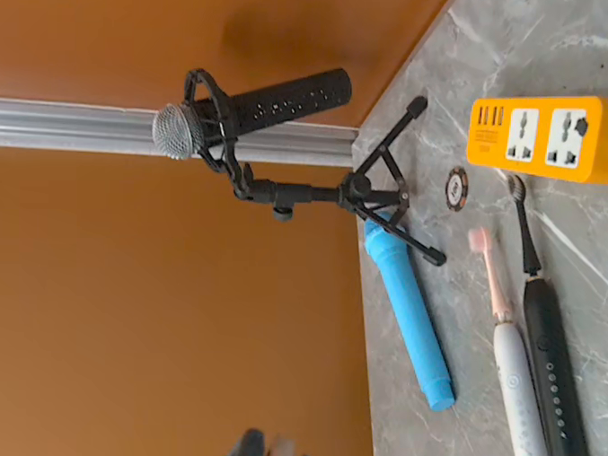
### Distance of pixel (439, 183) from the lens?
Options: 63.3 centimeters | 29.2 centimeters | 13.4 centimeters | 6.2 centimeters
63.3 centimeters

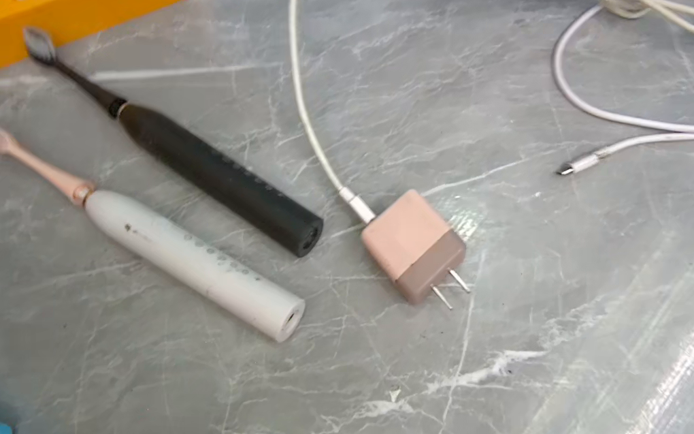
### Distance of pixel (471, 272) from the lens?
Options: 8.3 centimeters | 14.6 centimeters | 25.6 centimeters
25.6 centimeters

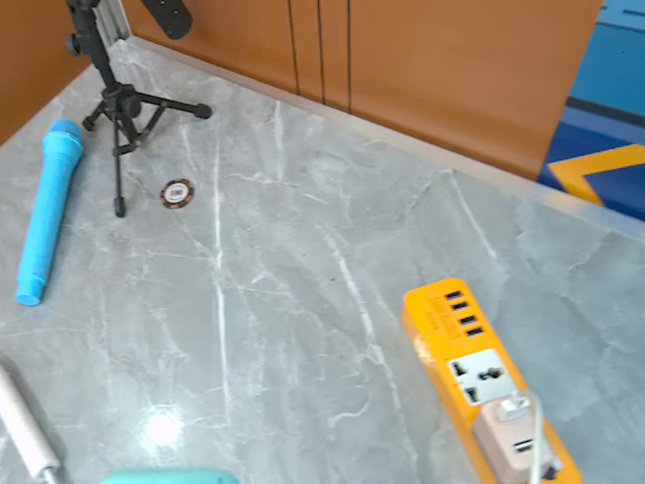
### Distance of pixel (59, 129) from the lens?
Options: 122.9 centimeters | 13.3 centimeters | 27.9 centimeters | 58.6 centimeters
58.6 centimeters

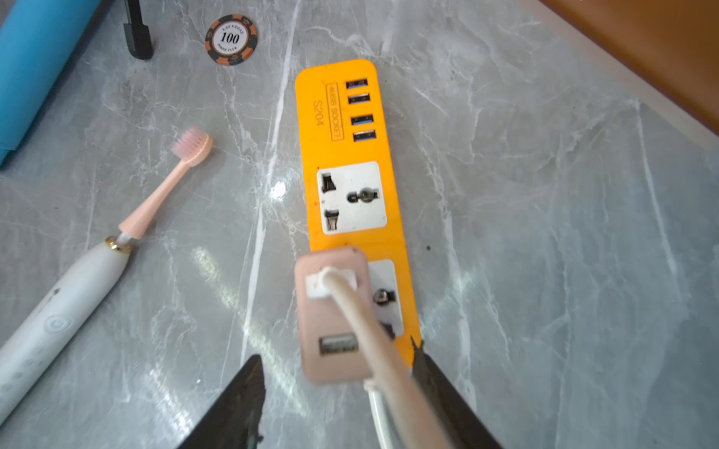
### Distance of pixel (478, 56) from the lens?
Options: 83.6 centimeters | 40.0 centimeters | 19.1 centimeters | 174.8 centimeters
19.1 centimeters

